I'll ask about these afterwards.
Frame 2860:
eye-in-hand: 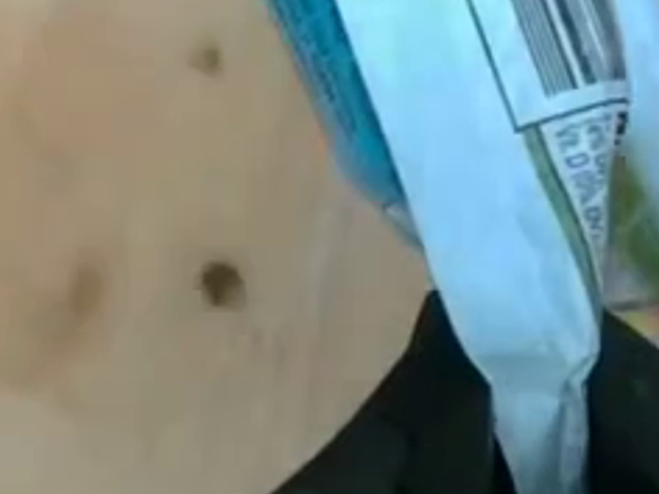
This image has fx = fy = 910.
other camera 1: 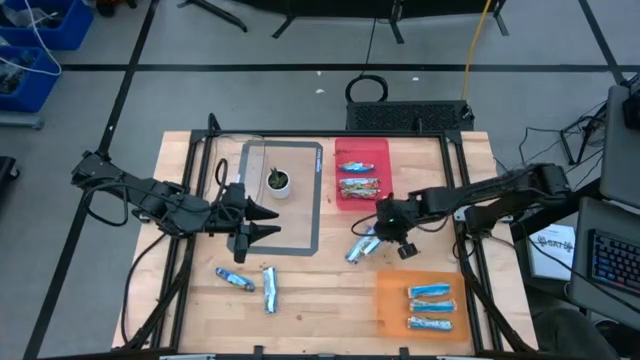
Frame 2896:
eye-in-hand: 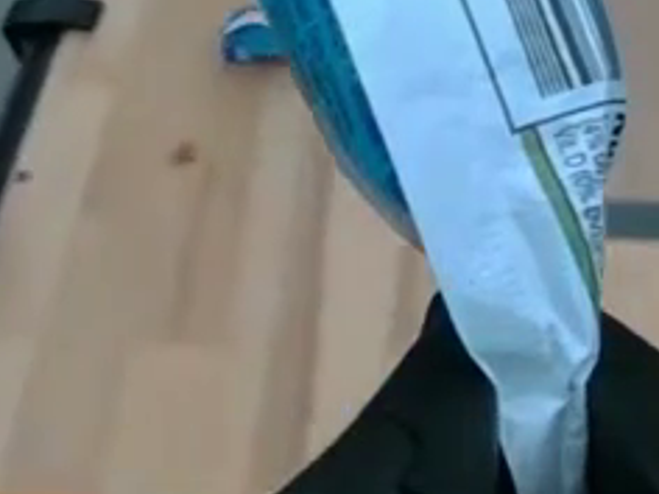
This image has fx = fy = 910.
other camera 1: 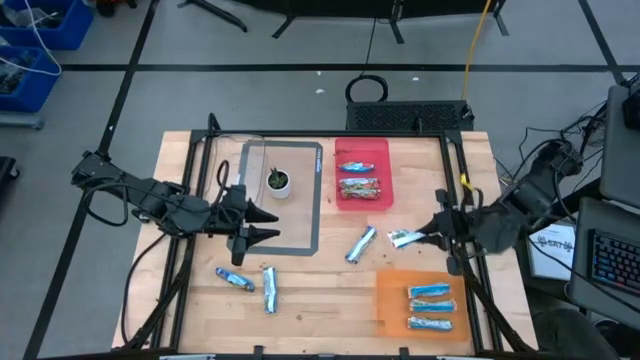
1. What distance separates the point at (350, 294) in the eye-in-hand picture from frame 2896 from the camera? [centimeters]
approx. 46.9 cm
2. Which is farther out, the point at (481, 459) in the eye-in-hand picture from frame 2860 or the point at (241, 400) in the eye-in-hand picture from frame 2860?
the point at (241, 400) in the eye-in-hand picture from frame 2860
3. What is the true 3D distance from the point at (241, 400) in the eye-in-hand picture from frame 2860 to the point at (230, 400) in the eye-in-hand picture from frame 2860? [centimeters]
approx. 0.2 cm
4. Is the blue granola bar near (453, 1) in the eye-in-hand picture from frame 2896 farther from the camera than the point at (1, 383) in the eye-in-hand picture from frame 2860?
no
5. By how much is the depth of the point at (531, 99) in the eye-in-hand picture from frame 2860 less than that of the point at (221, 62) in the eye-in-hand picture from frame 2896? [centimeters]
48.3 cm
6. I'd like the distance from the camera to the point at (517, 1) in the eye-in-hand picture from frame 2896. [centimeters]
approx. 8.6 cm
